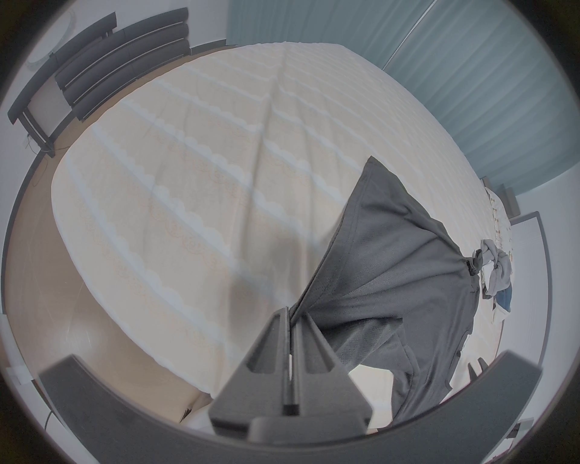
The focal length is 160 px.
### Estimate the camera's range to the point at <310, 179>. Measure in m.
approx. 0.203 metres

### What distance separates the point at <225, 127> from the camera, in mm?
approx. 192 millimetres

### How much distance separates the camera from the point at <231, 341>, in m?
approx. 0.133 metres

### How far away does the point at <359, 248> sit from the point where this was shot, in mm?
approx. 174 millimetres

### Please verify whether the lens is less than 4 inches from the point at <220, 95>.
no

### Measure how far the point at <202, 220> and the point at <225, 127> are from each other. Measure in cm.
approx. 14.3 centimetres

